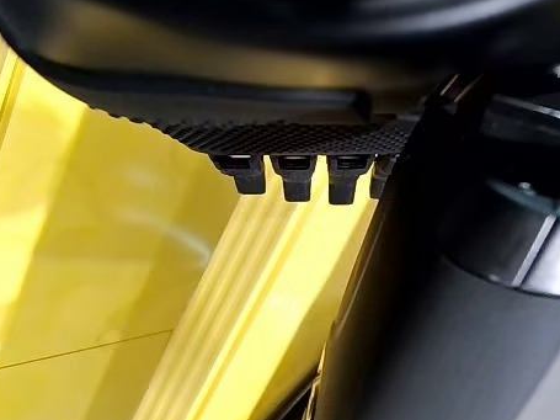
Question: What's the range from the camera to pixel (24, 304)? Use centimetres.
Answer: 59.3cm

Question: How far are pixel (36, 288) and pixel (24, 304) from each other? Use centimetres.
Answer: 2.8cm

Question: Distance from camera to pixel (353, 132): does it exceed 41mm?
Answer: yes

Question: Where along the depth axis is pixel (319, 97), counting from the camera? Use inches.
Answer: 2.2in

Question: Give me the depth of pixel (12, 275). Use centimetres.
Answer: 56.0cm

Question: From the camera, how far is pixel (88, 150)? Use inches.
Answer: 21.6in

